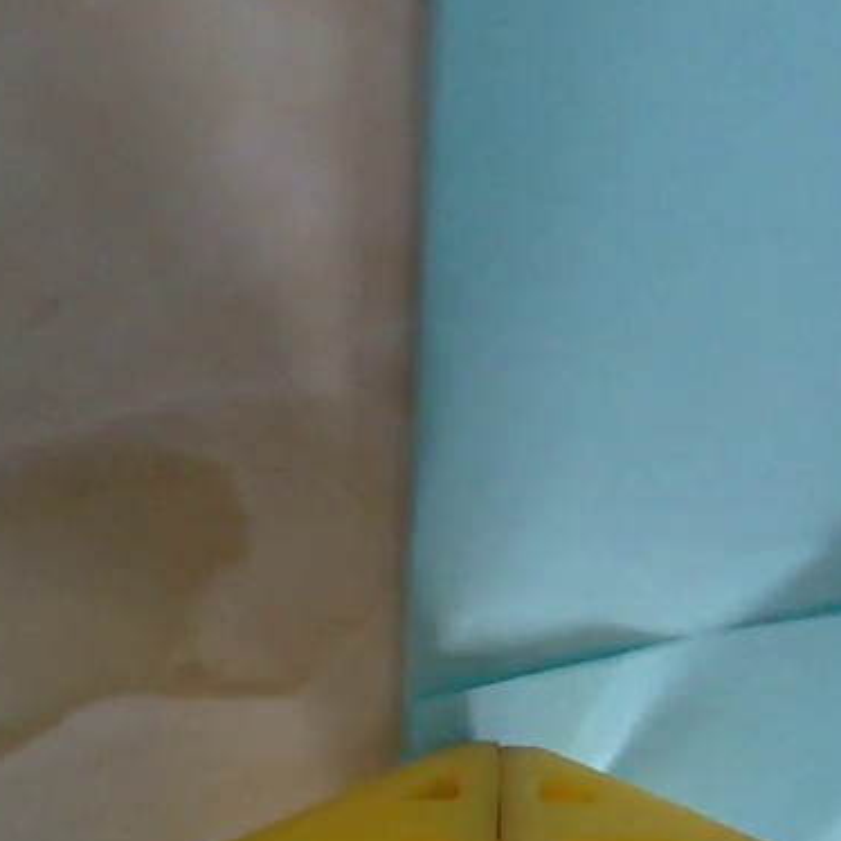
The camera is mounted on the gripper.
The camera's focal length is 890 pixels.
[request] What's the sideways correction so the jaws line up with the thin teal paper sheet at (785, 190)? Use a full sentence.
[reply] Taken left-right from the claw, the thin teal paper sheet is located 1.1 inches to the right.
[request] Forward distance along the gripper's pointing direction, fingertips to the thin teal paper sheet? Use a full sentence.
[reply] The thin teal paper sheet lies ahead of the gripper tips, along the gripper axis, by 1.0 inches.
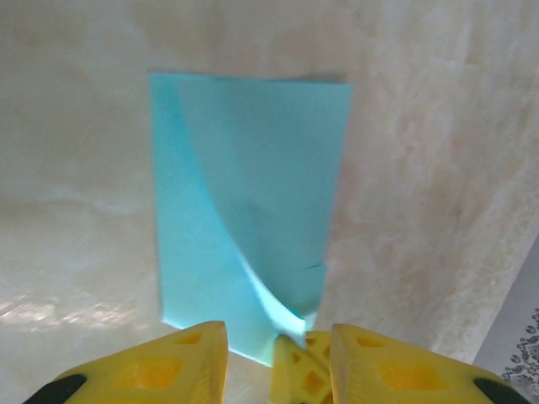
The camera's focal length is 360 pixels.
[request] What's the sideways correction so the jaws line up with the thin teal paper sheet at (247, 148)? Use a full sentence.
[reply] Taken left-right from the claw, the thin teal paper sheet is located 0.5 inches to the left.
[request] Forward distance along the gripper's pointing direction, fingertips to the thin teal paper sheet? Use a full sentence.
[reply] The thin teal paper sheet lies ahead of the gripper tips, along the gripper axis, by 3.0 inches.
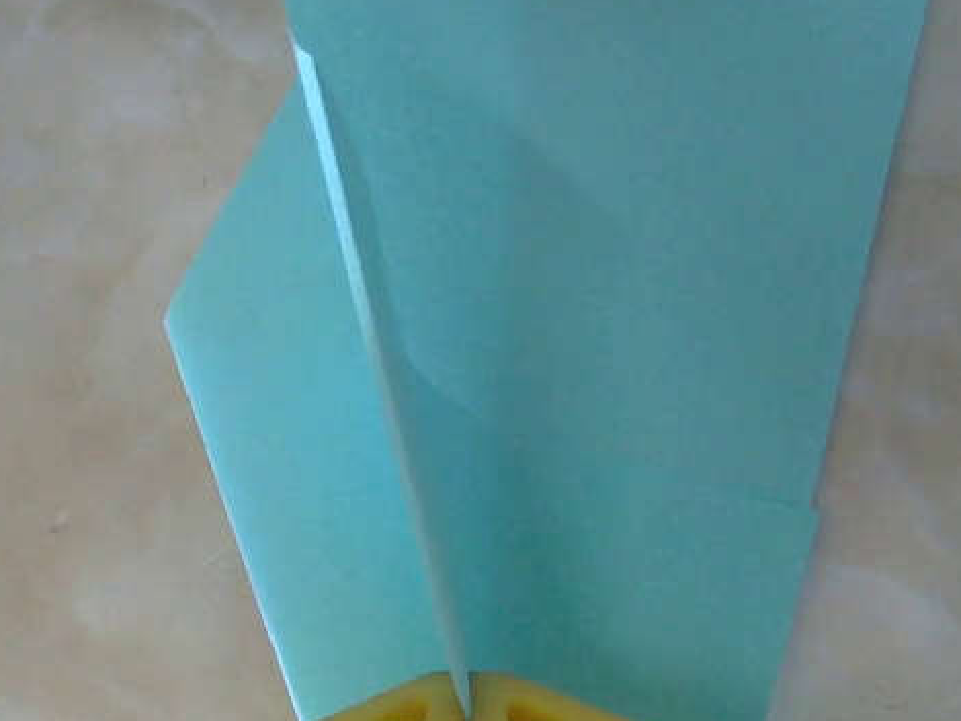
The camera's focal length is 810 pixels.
[request] What's the sideways correction so the jaws line up with the thin teal paper sheet at (591, 160)? Use a full sentence.
[reply] Taken left-right from the claw, the thin teal paper sheet at (591, 160) is located 0.7 inches to the right.
[request] Forward distance along the gripper's pointing direction, fingertips to the thin teal paper sheet at (591, 160)? Use a full sentence.
[reply] The thin teal paper sheet at (591, 160) lies ahead of the gripper tips, along the gripper axis, by 2.3 inches.
